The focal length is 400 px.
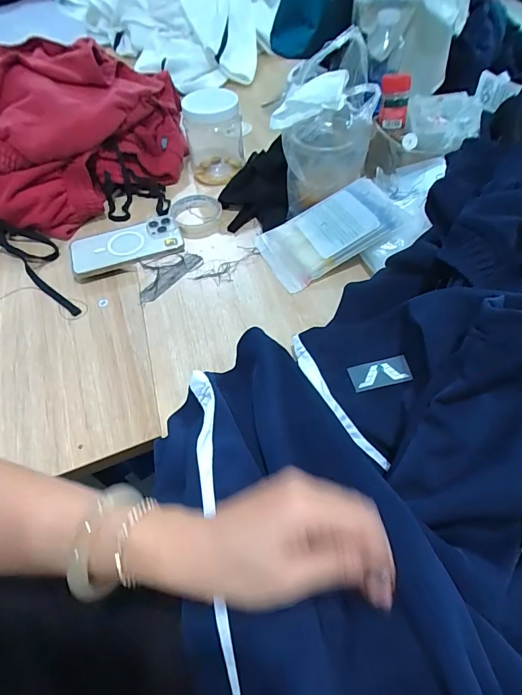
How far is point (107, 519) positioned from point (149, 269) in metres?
0.34

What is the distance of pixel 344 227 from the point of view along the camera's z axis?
506 millimetres

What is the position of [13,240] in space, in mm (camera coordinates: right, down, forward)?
(-392, -170, 636)

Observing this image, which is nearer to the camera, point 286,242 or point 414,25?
point 286,242

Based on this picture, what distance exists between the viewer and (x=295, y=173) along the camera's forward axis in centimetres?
57.7

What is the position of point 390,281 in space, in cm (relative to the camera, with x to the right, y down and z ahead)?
(13.7, -6.9, 42.4)

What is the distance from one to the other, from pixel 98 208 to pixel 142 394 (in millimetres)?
365

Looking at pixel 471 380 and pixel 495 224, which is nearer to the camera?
pixel 471 380

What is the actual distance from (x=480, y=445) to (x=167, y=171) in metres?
0.67

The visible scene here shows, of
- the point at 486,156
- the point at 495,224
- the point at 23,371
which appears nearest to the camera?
the point at 495,224

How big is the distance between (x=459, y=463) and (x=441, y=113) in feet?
1.77

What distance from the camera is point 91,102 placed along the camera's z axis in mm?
622

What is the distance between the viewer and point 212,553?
9.37 inches

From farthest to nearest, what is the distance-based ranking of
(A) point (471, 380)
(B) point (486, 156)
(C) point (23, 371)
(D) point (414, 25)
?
(D) point (414, 25) → (C) point (23, 371) → (B) point (486, 156) → (A) point (471, 380)

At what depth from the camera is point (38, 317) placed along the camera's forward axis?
546 mm

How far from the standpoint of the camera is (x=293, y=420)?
0.38 metres

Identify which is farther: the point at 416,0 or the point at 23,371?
the point at 416,0

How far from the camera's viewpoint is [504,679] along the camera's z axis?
25.8 cm

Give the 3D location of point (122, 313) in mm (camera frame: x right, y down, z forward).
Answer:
(-192, -47, 554)

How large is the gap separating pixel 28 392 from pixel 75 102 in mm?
442

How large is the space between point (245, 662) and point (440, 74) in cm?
89.0

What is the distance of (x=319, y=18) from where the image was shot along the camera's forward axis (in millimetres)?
674

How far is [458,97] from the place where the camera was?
595 millimetres
